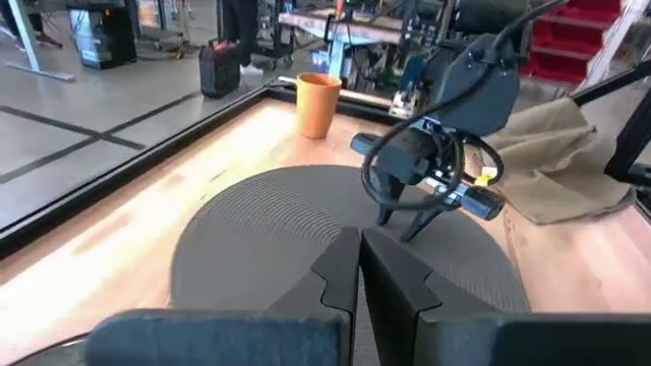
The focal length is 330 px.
**Question:** Taking depth into account, what's the distance between pixel (x=605, y=277) and pixel (x=268, y=25)? Report lengths in m.
**Answer:** 3.7 m

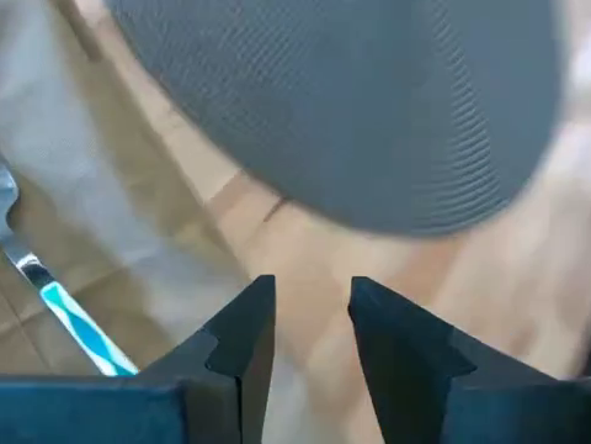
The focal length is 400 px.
**Question:** Taking depth into account, what's the distance between pixel (x=92, y=369) and pixel (x=408, y=89)? Report lengths in m.
**Answer:** 0.2 m

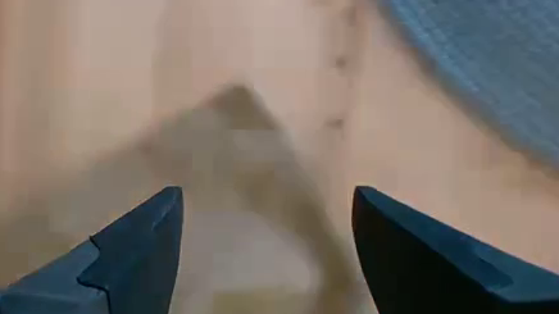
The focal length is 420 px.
**Question:** Taking depth into account, what's the distance between pixel (x=172, y=221) and pixel (x=273, y=247)? Report lengths in m.
**Answer:** 0.1 m

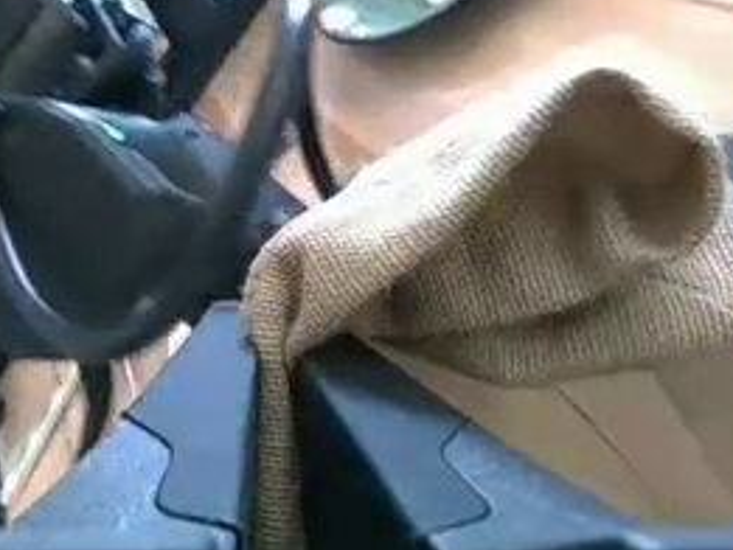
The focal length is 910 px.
**Question:** Taking depth into account, what's the distance between pixel (x=214, y=481) and pixel (x=686, y=43)? Report lengths in m.
**Answer:** 0.4 m

